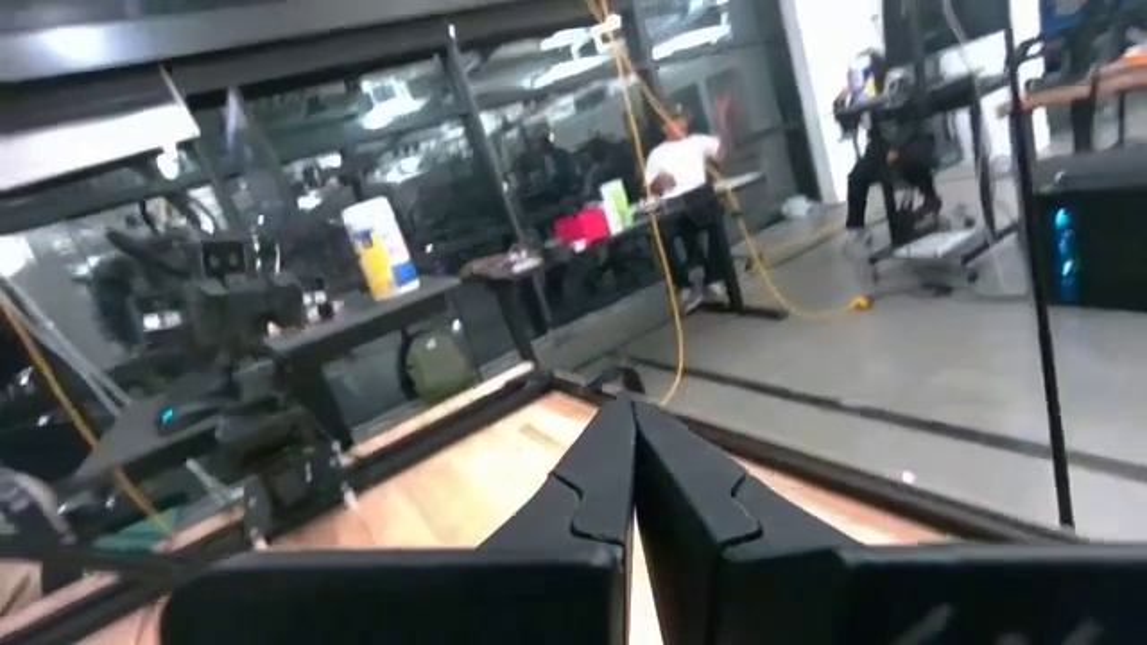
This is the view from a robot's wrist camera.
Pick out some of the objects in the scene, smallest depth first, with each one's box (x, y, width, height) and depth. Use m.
1. black computer tower: [1032, 147, 115, 165]; 2.378 m
2. red box: [554, 208, 57, 37]; 2.885 m
3. black metal pole: [968, 100, 30, 142]; 3.519 m
4. green backpack: [400, 330, 79, 73]; 3.671 m
5. black metal pole: [444, 25, 83, 220]; 4.050 m

